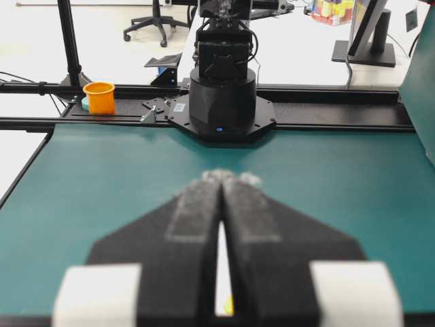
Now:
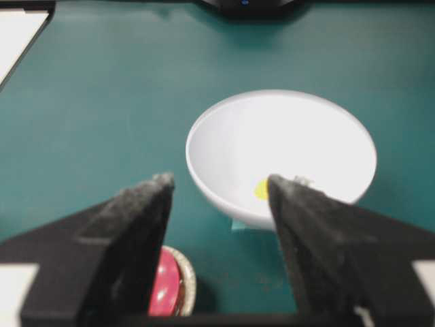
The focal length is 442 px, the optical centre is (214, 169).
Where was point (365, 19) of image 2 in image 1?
[319, 146]
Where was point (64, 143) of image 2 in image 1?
[60, 254]
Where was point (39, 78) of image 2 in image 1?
[38, 193]
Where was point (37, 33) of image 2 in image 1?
[38, 151]
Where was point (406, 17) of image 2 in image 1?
[353, 145]
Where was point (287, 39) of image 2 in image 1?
[254, 163]
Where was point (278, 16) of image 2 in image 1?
[247, 141]
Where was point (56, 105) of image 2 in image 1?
[54, 219]
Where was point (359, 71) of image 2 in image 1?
[313, 192]
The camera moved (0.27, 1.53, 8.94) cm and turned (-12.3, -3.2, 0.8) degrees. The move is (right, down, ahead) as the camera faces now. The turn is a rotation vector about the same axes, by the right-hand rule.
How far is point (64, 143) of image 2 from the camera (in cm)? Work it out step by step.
Same point in image 1: (60, 254)
Lens distortion: small
Without the rotation = (60, 254) rotated by (12.3, 3.2, -0.8) degrees = (90, 159)
Disparity in x = 90 - 64 = 26 px
Pixels from centre = 90 - 214 = -124 px
Depth = (focal length * move right - pixels from centre * move ahead) / disparity = (442 * 0.27 - (-124) * 8.94) / 26 = (119.34 - (-1108.56)) / 26 = 1227.9 / 26 = 47.2 cm
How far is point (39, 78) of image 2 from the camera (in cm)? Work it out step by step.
Same point in image 1: (38, 193)
Lens distortion: small
Without the rotation = (38, 193) rotated by (12.3, 3.2, -0.8) degrees = (64, 100)
Disparity in x = 64 - 39 = 25 px
Pixels from centre = 64 - 214 = -150 px
Depth = (focal length * move right - pixels from centre * move ahead) / disparity = (442 * 0.27 - (-150) * 8.94) / 25 = (119.34 - (-1341)) / 25 = 1460.34 / 25 = 58.4 cm
